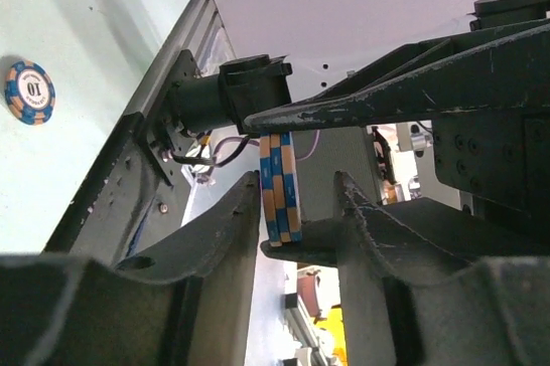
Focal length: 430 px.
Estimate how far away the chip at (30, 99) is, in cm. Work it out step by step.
Physical size ≈ 4.4 cm
Edges: (30, 61), (30, 124)
Size in the image = 124 - 61 = 63 px
Depth = focal length × physical size / size in the image = 430 × 4.4 / 63 = 30.0 cm
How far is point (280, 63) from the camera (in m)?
0.447
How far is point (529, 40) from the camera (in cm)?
10.5
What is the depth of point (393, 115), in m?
0.131
